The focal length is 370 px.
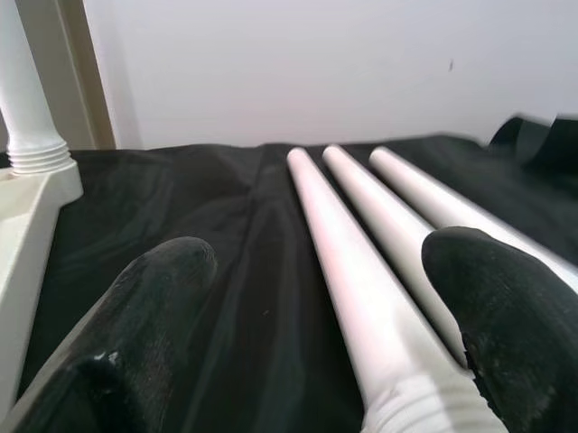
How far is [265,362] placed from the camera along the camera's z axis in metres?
0.20

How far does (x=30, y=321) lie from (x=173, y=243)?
0.21 meters

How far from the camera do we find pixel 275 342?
0.21 meters

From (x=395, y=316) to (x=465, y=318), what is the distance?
0.09 metres

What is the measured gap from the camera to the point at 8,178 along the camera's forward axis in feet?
1.05

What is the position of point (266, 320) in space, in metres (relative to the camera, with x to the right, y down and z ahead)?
(-0.014, 0.068, 0.228)

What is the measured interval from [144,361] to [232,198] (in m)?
0.33

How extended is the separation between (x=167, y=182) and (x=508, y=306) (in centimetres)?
41.0

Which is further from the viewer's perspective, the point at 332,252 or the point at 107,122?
the point at 107,122

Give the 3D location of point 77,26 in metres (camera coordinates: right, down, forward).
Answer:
(-0.273, -0.238, 0.467)

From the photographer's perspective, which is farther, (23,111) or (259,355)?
(23,111)

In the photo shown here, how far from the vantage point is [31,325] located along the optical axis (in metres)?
0.23

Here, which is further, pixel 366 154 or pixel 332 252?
pixel 366 154

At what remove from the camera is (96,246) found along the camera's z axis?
0.32 meters

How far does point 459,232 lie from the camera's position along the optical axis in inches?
3.63

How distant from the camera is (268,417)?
17.4 cm

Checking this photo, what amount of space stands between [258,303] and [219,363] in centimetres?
5.1

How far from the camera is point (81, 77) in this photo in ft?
1.65

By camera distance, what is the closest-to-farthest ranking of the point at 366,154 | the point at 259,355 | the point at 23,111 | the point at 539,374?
the point at 539,374 → the point at 259,355 → the point at 23,111 → the point at 366,154

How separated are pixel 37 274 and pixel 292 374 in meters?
0.20

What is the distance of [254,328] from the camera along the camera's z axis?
0.22m

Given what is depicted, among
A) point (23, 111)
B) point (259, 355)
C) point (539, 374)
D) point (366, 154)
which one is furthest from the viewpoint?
point (366, 154)

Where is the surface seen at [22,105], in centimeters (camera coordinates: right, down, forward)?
(-24.0, -9.6, 32.6)
